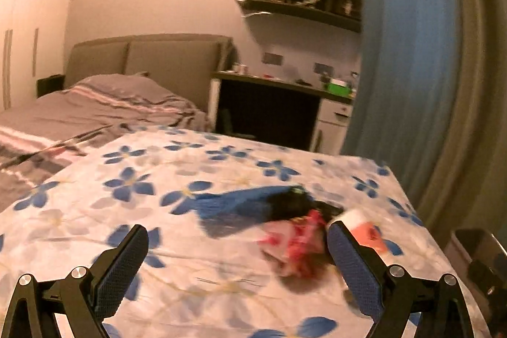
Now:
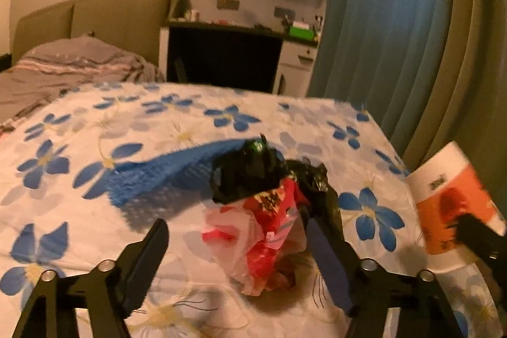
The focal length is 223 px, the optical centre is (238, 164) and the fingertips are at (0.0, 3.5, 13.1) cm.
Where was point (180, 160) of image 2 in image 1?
[244, 196]
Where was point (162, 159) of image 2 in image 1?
[231, 194]
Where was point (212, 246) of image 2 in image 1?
[263, 250]
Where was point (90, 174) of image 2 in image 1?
[173, 198]
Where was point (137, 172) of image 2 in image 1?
[216, 200]
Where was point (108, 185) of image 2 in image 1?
[195, 206]
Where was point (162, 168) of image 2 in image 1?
[233, 199]
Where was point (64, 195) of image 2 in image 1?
[153, 209]
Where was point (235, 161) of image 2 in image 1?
[282, 200]
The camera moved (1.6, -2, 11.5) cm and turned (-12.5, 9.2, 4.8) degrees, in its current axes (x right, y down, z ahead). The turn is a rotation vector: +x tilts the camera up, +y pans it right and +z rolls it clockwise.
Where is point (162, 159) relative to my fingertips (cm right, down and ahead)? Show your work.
Match in image 1: (231, 194)
Lens distortion: too large to triangulate
Depth by eye ≈ 22.3 cm
Right of the camera ≈ -7.8 cm
Down from the camera ≈ -0.6 cm
From the fingertips = (right, down, depth) − fingertips = (-7.8, -0.6, 22.3) − (0.0, 3.5, 13.1) = (-7.8, -4.1, 9.2) cm
Between the fingers? no
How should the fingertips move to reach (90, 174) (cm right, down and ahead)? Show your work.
Match in image 1: (173, 198)
Lens distortion: too large to triangulate
Depth by eye ≈ 22.2 cm
Right of the camera ≈ -17.5 cm
Down from the camera ≈ 1.2 cm
From the fingertips = (right, down, depth) − fingertips = (-17.5, 1.2, 22.2) − (0.0, 3.5, 13.1) = (-17.5, -2.3, 9.1) cm
Between the fingers? no
